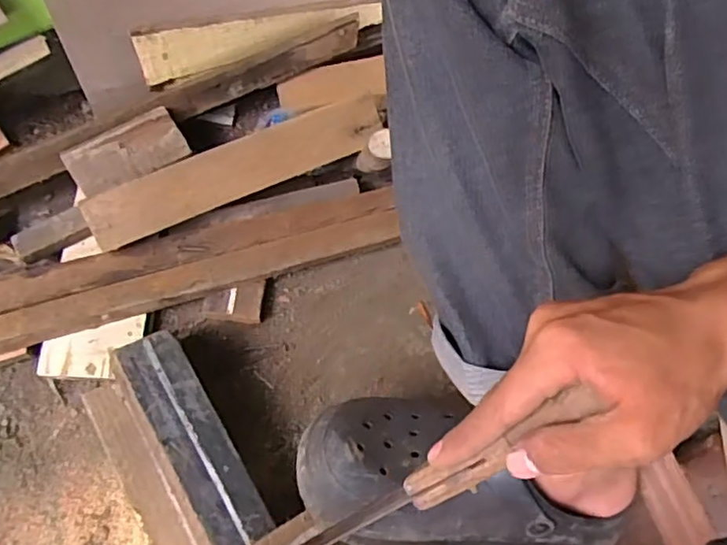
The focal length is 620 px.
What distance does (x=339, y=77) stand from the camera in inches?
28.14

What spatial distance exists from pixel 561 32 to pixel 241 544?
17.11 inches

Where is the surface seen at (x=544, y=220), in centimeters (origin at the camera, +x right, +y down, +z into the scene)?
(10.7, -3.1, 36.9)

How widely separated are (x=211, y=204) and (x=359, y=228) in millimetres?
154

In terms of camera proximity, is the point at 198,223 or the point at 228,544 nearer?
the point at 228,544

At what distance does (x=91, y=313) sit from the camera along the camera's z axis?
1.999 ft

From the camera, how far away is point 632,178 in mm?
362

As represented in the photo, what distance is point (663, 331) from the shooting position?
0.272 m

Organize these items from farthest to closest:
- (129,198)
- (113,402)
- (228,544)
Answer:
(129,198)
(113,402)
(228,544)

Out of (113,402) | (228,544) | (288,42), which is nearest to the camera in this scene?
(228,544)

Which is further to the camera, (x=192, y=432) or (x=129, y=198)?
(x=129, y=198)

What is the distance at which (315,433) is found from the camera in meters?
0.474

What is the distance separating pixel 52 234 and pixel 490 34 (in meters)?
0.502

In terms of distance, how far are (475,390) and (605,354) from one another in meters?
0.189

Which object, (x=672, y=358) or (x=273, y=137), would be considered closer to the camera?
(x=672, y=358)

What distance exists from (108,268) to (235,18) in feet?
1.037

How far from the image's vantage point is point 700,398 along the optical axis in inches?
10.48

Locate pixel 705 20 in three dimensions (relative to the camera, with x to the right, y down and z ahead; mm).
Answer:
(165, -122, 301)

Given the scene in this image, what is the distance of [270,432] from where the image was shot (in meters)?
0.620

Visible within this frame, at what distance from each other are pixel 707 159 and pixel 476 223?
0.136m

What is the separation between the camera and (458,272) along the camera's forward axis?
0.440m

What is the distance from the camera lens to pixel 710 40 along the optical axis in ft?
0.992

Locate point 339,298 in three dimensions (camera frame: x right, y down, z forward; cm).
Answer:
(-2.6, 2.8, 67.0)
